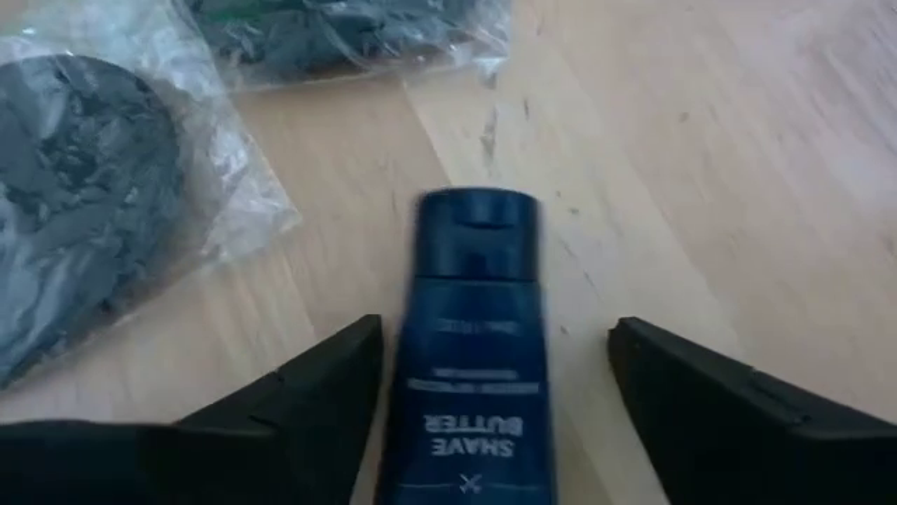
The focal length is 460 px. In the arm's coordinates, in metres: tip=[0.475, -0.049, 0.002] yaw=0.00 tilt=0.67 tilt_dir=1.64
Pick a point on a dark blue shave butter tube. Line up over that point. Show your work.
Dark blue shave butter tube: at (474, 349)
Where the gripper would land: (494, 334)
Gap right in the image ≈ -0.005 m
Gap up in the image ≈ -0.007 m
Image right, in the arm's axes = (cos(yaw), sin(yaw)) = (cos(0.00), sin(0.00)) = (1.000, 0.000)
Image up, in the arm's axes = (-sin(yaw), cos(yaw)) = (0.000, 1.000)
Move = gap right * image right + gap up * image up = -0.005 * (1.000, 0.000) + (-0.007) * (0.000, 1.000) = (-0.005, -0.007) m
Target = tip + move = (0.475, -0.049) + (-0.005, -0.007) = (0.470, -0.056) m
Distance to move = sqrt((-0.005)^2 + (-0.007)^2) = 0.009 m
Lined up before the move (within 0.02 m)? 0.009 < 0.02, so yes
